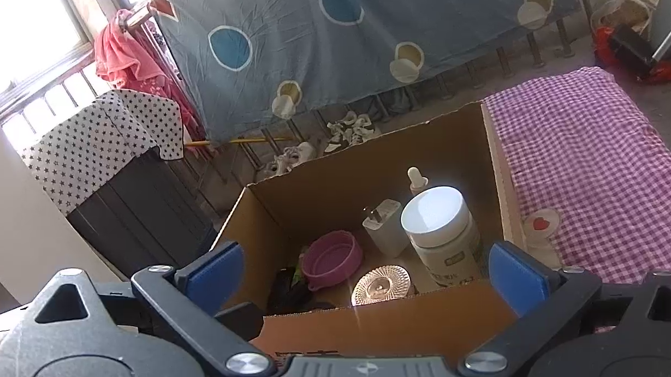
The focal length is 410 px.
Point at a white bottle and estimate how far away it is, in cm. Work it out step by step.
Location: (439, 223)
Edges: (416, 251), (475, 223)
Span in the image = sqrt((475 - 416)^2 + (251 - 223)^2) = 65 px
True span ≈ 4.8 cm
Distance from the camera = focal length * true span / span in the image = 410 * 4.8 / 65 = 30.3 cm
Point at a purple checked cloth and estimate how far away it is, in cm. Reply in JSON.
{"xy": [581, 151], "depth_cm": 41.3}
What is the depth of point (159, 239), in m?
1.219
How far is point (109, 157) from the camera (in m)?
1.090
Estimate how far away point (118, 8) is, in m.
1.851
